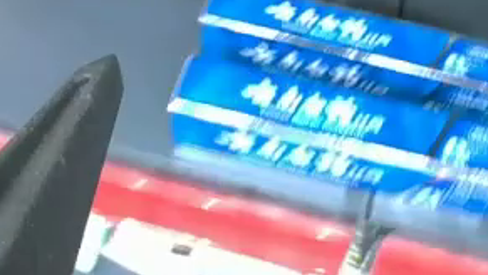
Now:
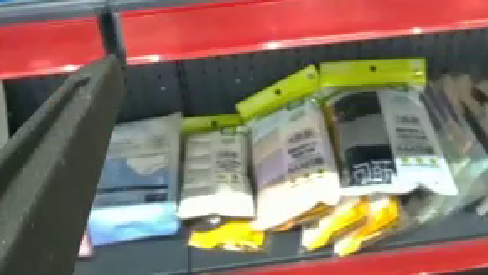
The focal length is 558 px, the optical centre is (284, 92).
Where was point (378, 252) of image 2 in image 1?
out of view
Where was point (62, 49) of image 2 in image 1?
[292, 252]
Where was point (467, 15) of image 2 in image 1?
out of view
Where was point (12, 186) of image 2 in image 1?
on the gripper
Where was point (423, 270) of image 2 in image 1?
out of view
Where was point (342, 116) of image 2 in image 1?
out of view
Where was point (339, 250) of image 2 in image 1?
out of view
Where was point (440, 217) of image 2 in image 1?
out of view
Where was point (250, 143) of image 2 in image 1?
hidden
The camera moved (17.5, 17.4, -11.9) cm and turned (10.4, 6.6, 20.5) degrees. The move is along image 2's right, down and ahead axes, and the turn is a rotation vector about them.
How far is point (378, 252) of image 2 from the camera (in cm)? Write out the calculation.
Match in image 1: out of view, so can't triangulate
Estimated depth ~ 68.2 cm
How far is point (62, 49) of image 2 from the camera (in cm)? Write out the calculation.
Match in image 1: (292, 252)
Lens distortion: small
With the camera's turn undone = (292, 252) rotated by (-10.4, -6.6, -20.5) degrees = (306, 364)
Disparity in y = 364 - 49 = 315 px
Pixels from centre = 364 - 92 = 272 px
Depth = (focal length * move down - pixels from centre * move ahead) / disparity = (558 * 17.4 - 272 * (-11.9)) / 315 = (9709.2 - (-3236.8)) / 315 = 12946 / 315 = 41.1 cm
